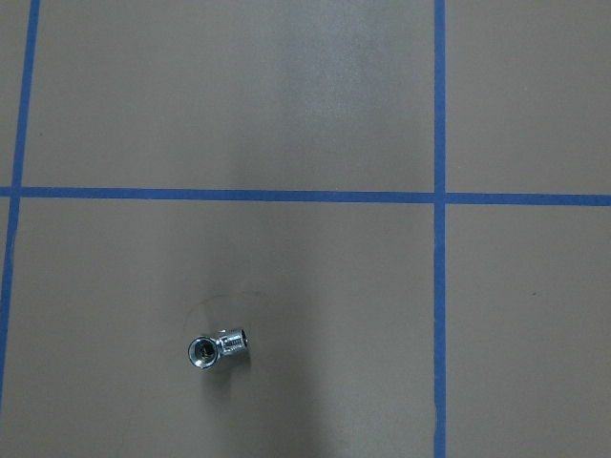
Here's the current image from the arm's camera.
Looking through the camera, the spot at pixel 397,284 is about 16 inches away.
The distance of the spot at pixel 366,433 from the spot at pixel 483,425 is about 4 inches.
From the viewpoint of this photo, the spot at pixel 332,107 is 16 inches away.
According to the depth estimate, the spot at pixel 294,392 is 16 inches from the camera.
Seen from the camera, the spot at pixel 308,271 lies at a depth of 16 inches.
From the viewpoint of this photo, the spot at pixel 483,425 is 15 inches away.
